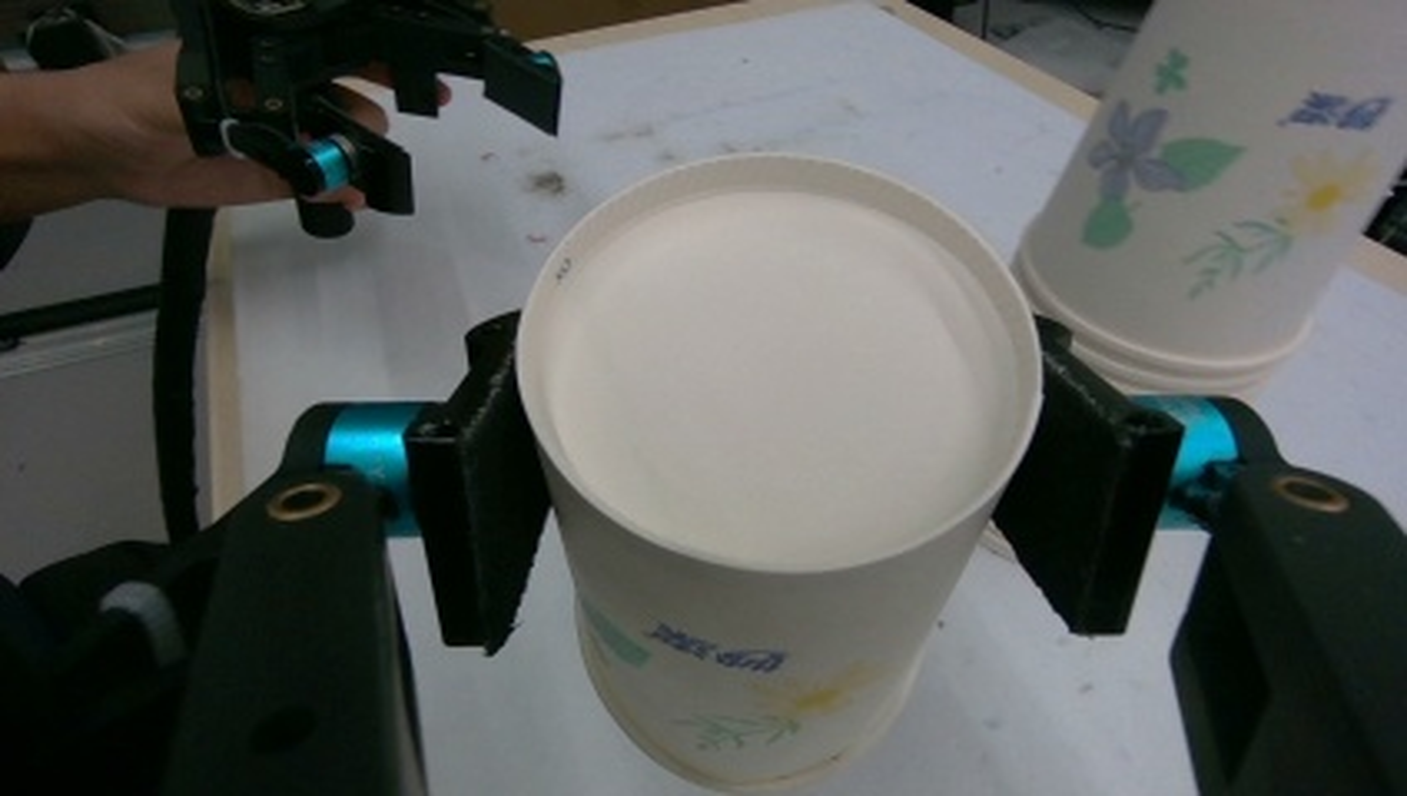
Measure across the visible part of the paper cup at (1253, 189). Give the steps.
Actual span ≈ 5.9 cm
Endpoints: (1102, 104), (1351, 244)
Span in pixels = sqrt((1351 - 1102)^2 + (244 - 104)^2) = 286 px
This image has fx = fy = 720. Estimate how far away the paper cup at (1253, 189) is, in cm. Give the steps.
Distance from the camera = focal length * actual span / span in pixels = 720 * 5.9 / 286 = 14.9 cm
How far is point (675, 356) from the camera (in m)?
0.083
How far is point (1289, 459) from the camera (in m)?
0.276
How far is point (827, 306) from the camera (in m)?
0.086
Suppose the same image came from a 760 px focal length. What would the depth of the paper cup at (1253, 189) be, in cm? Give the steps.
Distance from the camera = focal length * actual span / span in pixels = 760 * 5.9 / 286 = 15.7 cm
